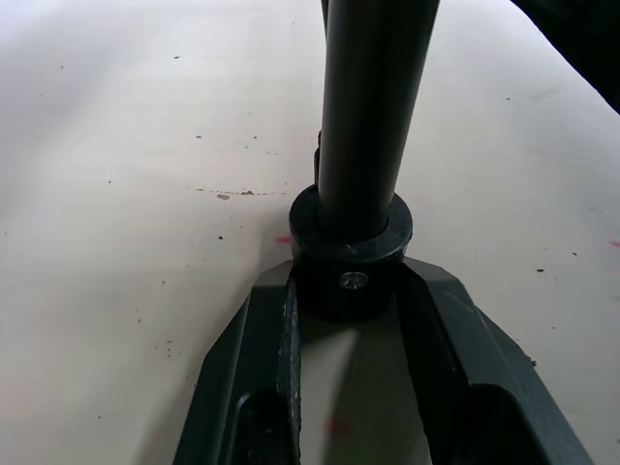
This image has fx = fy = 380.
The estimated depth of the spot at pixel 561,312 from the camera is 10.0 cm.
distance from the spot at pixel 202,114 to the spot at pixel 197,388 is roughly 13.8 cm
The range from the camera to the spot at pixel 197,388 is 6.2 cm.
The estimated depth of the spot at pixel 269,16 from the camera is 25.0 cm.
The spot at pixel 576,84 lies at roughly 18.7 cm from the camera.
